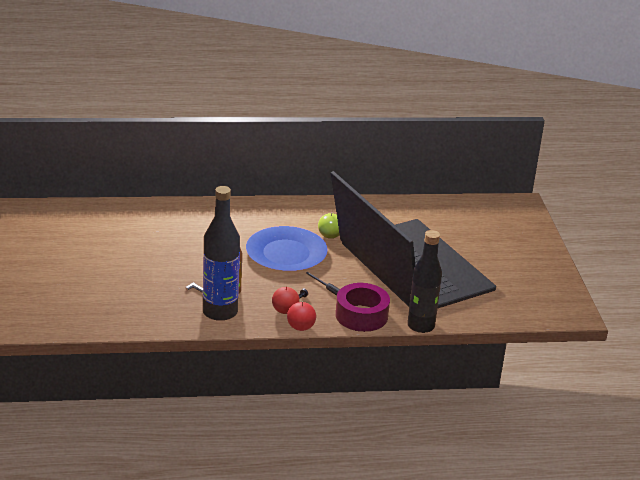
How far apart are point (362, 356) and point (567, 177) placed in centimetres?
153.5

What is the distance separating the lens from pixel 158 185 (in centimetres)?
328.2

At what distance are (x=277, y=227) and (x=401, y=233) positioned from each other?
436 mm

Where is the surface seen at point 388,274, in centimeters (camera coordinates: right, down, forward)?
(15.1, 7.6, 290.0)

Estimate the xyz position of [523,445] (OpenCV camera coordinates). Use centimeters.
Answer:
(55.4, 55.9, 357.3)

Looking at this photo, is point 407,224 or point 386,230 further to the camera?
point 407,224

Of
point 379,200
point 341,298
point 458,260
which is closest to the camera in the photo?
point 341,298

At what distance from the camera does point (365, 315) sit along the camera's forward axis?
2.77 meters

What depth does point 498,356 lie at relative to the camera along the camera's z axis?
12.185ft

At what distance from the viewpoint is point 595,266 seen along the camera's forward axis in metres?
4.35

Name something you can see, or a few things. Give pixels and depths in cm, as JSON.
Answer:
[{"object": "laptop", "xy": [397, 249], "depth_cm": 279.7}]

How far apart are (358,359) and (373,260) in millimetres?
771

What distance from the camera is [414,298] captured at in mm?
2766

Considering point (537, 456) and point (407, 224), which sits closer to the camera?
point (407, 224)

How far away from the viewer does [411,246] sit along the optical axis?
2733mm

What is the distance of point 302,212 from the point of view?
3.19m

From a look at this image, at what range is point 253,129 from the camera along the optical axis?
3.23 meters

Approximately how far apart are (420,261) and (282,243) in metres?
0.44
